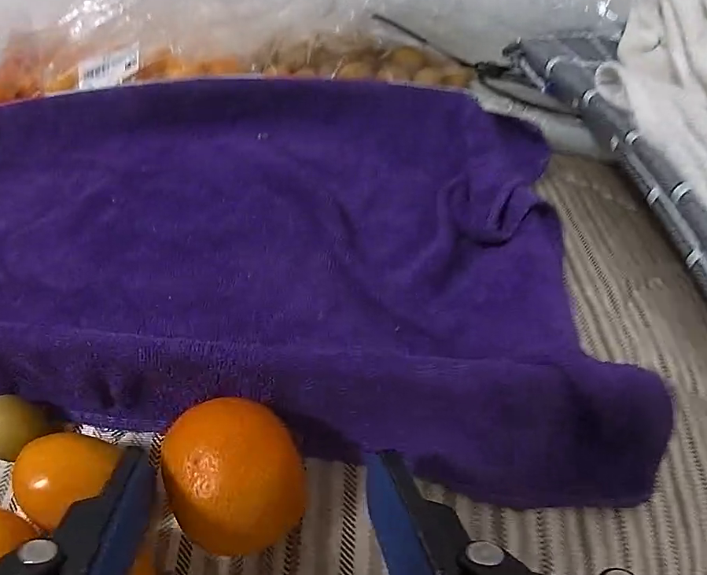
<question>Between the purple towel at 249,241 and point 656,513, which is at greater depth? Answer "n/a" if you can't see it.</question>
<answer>purple towel at 249,241</answer>
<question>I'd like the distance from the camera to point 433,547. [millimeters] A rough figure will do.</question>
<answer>77</answer>
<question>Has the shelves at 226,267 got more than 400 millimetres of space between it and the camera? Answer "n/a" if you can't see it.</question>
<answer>n/a</answer>
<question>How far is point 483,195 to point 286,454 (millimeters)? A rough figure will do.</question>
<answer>141</answer>
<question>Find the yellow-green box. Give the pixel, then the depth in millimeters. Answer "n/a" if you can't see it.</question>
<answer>n/a</answer>
